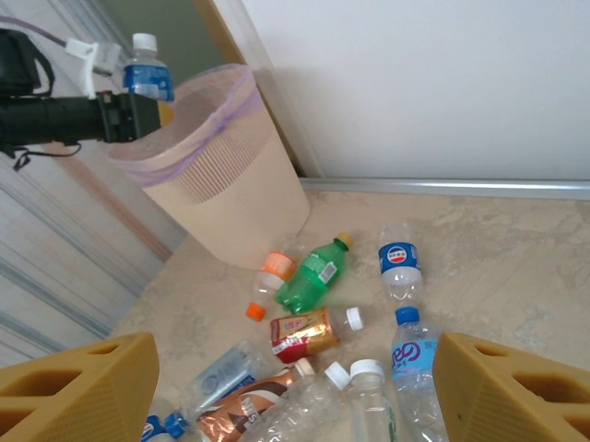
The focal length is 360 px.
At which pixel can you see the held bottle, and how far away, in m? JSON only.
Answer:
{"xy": [147, 78], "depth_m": 0.496}

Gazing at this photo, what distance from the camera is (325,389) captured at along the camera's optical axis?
1.498ft

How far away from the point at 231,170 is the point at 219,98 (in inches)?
8.25

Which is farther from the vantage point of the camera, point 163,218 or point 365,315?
point 163,218

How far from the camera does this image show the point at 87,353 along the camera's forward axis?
0.258 feet

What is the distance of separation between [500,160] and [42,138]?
0.706 meters

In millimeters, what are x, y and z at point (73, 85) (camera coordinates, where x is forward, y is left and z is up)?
(740, 451, 275)

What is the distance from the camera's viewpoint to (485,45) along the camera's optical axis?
51.8 centimetres

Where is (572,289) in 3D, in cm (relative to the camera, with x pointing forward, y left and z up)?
(44.2, -34.3, -8.7)

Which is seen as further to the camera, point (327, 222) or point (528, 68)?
point (327, 222)

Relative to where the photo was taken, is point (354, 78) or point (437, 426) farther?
point (354, 78)

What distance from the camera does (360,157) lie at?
814 mm

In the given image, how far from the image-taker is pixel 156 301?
77.9cm

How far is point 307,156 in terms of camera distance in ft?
2.950

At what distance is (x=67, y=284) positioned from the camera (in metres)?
0.759

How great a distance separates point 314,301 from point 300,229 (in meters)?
0.195

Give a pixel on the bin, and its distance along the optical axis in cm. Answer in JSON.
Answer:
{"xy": [230, 184], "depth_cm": 57.4}

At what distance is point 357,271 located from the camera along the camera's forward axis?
1.981 feet

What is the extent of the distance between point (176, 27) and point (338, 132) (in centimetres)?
41.5
